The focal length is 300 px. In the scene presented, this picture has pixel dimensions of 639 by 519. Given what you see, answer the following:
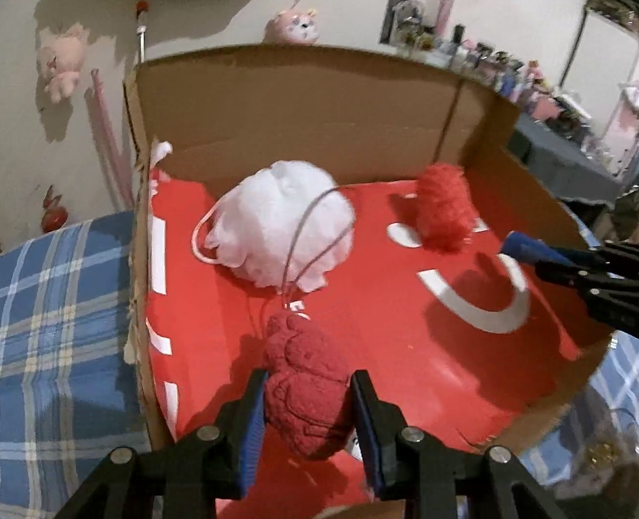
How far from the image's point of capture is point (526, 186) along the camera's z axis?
0.264 m

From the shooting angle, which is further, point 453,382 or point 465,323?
point 465,323

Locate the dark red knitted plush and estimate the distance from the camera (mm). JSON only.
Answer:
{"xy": [303, 383], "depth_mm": 100}

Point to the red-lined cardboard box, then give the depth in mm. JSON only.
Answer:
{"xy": [309, 111], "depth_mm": 221}

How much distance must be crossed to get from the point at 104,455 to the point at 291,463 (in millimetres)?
110

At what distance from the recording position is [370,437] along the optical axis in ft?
0.242

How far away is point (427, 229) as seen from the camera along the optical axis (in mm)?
251

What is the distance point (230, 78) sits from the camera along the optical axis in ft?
0.580

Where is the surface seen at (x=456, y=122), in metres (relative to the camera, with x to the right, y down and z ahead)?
(0.146, -0.152, 0.275)

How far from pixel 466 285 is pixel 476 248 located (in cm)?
6.2

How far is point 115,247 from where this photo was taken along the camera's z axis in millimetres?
209

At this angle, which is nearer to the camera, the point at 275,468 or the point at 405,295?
the point at 275,468

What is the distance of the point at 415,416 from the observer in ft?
0.501

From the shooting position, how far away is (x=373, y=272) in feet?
0.730

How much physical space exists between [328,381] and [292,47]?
0.212 metres

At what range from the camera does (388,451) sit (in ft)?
0.219

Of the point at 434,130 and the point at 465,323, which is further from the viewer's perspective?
the point at 434,130

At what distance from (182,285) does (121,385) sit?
2.92 inches

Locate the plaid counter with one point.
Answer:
(17, 331)

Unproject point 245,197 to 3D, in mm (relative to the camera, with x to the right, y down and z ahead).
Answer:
(-41, -36, 164)
